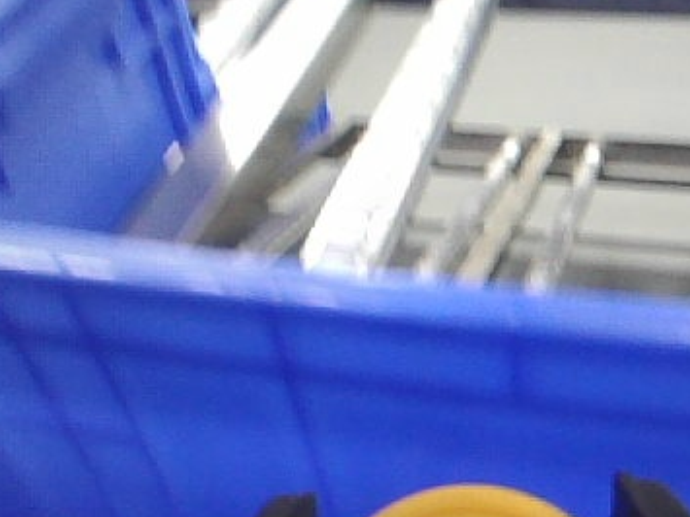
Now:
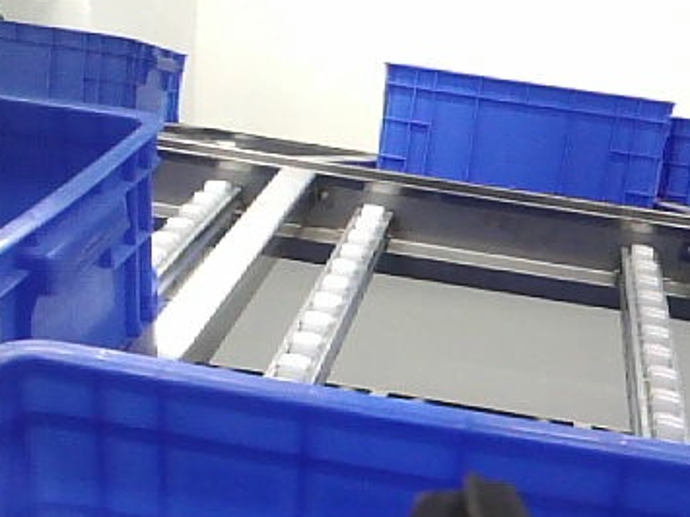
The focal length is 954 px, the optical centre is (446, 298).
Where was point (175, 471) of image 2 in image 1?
[129, 383]
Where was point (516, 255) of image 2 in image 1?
out of view
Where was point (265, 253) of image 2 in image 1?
[354, 9]
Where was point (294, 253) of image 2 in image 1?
out of view
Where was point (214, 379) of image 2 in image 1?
[135, 264]
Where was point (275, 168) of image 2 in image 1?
out of view
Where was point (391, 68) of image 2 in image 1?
out of view
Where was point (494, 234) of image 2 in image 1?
out of view
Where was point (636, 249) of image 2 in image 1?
out of view
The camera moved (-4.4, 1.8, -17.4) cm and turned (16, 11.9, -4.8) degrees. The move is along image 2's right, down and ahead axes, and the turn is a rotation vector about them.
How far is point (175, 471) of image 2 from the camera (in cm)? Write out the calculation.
Match in image 1: (129, 383)
Lens distortion: small
With the camera's turn undone = (129, 383) rotated by (-16, -11.9, 4.8) degrees = (-163, 649)
Shift in x = -163 − 175 = -338 px
Pixels from centre = -163 − 446 = -609 px
Depth = (focal length × move right − pixels from centre × move ahead) ÷ shift = (954 × (-4.4) − (-609) × (-17.4)) ÷ (-338) = (-4197.6 − 10596.6) ÷ (-338) = -14794.2 ÷ (-338) = 43.8 cm
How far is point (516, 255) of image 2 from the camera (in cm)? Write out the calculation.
Match in image 1: out of view, so can't triangulate
Depth ≈ 110.2 cm
